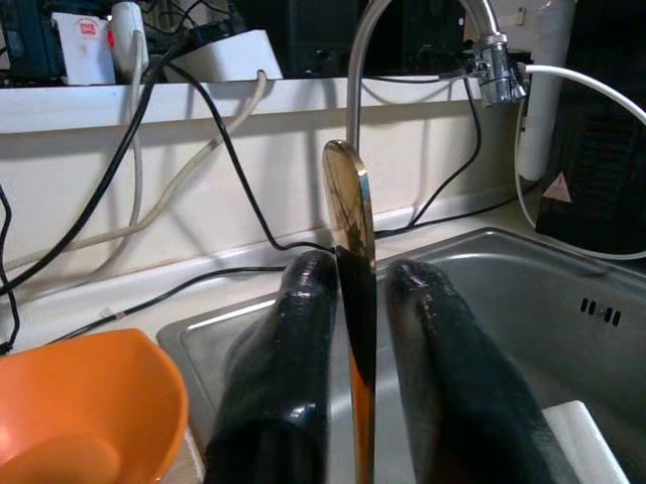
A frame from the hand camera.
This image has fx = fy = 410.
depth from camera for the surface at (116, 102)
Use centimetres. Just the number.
38.5

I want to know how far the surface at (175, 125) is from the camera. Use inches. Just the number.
17.5

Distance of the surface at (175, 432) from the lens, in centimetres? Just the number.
24.4

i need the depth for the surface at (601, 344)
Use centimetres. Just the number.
52.2

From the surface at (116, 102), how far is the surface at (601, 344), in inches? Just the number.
24.8

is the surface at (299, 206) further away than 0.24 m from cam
yes

